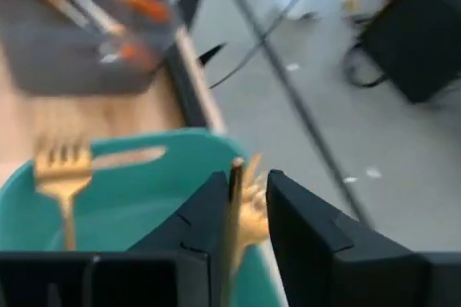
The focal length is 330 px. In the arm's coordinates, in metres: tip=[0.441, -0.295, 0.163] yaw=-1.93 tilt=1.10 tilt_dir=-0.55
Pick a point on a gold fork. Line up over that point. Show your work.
Gold fork: at (63, 154)
Spot straight below the gripper: (154, 293)
Gap right in the picture ≈ -0.073 m
Gap up in the picture ≈ 0.045 m
Picture right, in the arm's axes = (cos(yaw), sin(yaw)) = (cos(-1.93), sin(-1.93)) = (-0.352, -0.936)
Picture up, in the arm's axes = (-sin(yaw), cos(yaw)) = (0.936, -0.352)
Move = gap right × picture right + gap up × picture up = -0.073 × (-0.352, -0.936) + 0.045 × (0.936, -0.352) = (0.068, 0.052) m
Goal = tip + move = (0.441, -0.295) + (0.068, 0.052) = (0.509, -0.243) m
Distance to move = √(0.068² + 0.052²) = 0.086 m
Already lined up (within 0.02 m)? 0.086 ≥ 0.02, so no
